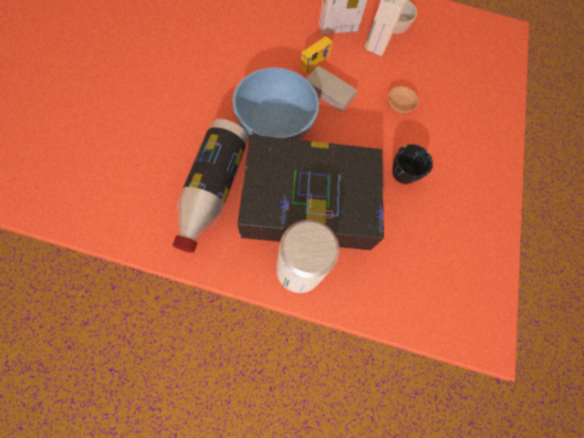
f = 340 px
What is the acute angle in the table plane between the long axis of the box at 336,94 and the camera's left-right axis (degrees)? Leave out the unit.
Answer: 37
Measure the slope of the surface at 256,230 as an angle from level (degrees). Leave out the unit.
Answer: 89
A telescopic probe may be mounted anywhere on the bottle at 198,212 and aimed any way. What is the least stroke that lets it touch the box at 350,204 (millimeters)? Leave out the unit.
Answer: 7
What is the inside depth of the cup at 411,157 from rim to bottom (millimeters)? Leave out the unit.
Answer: 37
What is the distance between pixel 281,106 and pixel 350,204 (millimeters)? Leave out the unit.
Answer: 228
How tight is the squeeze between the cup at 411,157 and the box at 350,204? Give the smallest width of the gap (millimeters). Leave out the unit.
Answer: 27
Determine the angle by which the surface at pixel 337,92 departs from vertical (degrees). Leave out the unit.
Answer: 89
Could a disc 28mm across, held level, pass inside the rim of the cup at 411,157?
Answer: yes
